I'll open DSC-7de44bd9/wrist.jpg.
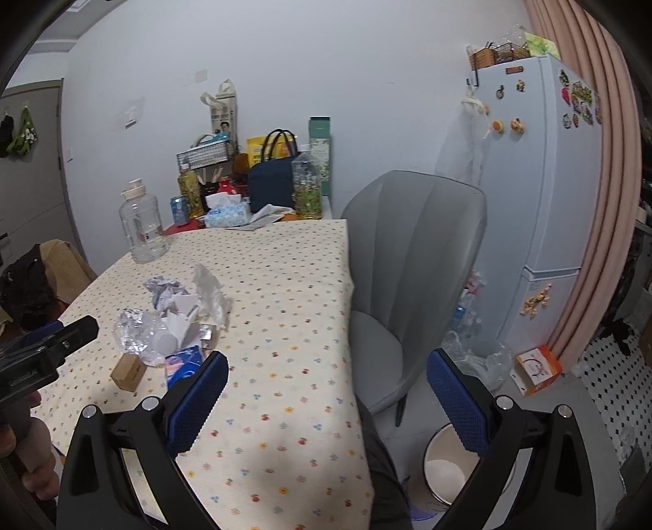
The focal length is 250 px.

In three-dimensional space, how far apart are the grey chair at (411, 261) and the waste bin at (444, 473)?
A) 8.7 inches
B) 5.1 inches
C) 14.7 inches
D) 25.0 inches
D) 25.0 inches
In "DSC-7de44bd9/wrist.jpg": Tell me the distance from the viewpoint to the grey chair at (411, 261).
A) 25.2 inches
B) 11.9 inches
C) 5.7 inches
A) 25.2 inches
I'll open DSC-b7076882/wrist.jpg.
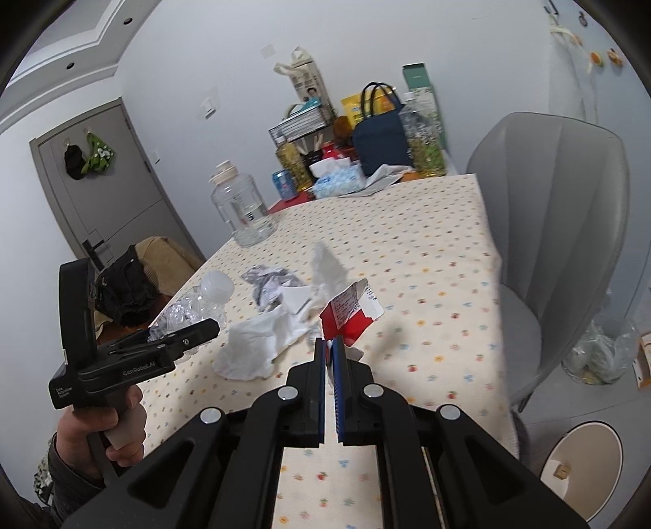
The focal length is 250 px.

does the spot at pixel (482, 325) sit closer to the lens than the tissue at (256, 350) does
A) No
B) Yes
B) Yes
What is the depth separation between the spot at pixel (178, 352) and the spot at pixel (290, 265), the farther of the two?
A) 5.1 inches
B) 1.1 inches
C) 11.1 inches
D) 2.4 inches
C) 11.1 inches
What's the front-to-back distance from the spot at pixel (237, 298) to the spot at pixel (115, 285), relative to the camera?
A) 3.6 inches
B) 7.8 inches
B) 7.8 inches
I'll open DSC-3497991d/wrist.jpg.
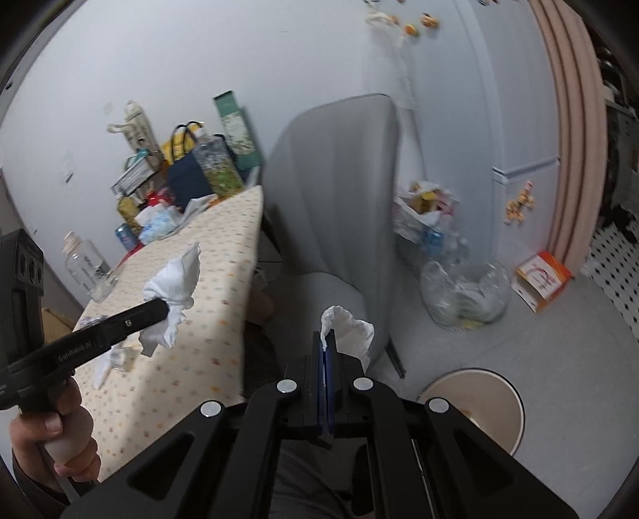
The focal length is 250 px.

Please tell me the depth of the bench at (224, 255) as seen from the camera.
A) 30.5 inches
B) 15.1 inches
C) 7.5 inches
B) 15.1 inches
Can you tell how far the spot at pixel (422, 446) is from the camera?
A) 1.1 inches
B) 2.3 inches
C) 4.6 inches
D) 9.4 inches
B) 2.3 inches
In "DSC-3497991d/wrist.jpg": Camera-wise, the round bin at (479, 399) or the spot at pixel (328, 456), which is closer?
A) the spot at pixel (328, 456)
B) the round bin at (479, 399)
B) the round bin at (479, 399)
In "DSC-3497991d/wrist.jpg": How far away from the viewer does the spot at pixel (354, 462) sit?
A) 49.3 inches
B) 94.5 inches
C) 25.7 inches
C) 25.7 inches
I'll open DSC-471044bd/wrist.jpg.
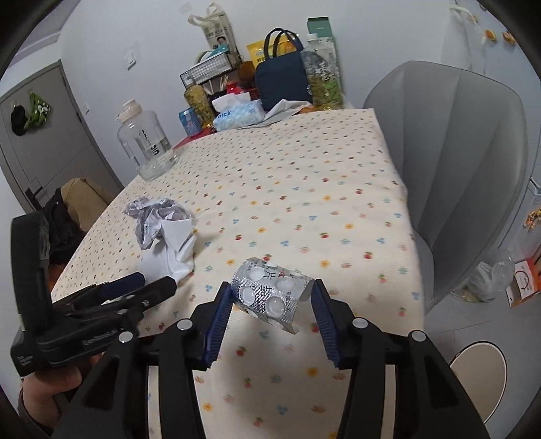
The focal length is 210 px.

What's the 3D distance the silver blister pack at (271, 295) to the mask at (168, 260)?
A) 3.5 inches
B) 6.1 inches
B) 6.1 inches
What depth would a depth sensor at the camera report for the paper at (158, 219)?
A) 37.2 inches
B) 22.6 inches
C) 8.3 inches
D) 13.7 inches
C) 8.3 inches
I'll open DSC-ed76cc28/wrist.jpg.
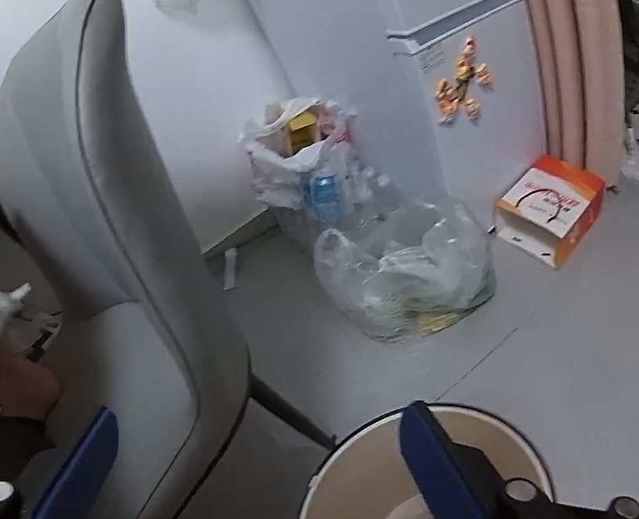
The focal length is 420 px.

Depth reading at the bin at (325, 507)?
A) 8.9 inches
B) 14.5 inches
B) 14.5 inches
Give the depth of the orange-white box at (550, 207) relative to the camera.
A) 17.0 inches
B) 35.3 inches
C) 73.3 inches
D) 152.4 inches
B) 35.3 inches
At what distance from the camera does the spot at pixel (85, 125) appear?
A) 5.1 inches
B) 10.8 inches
B) 10.8 inches
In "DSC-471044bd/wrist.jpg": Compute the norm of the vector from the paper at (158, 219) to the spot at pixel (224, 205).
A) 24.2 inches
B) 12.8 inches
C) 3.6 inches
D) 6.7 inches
C) 3.6 inches
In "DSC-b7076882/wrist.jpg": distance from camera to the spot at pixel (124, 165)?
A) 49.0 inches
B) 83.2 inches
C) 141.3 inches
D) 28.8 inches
A) 49.0 inches
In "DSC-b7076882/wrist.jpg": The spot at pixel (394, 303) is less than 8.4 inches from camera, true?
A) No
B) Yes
A) No
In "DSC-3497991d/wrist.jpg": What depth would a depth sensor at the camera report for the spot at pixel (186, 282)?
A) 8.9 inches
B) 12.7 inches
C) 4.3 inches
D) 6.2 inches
D) 6.2 inches
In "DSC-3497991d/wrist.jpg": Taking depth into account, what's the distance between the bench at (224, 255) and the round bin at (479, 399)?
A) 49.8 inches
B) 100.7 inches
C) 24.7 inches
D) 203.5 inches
C) 24.7 inches
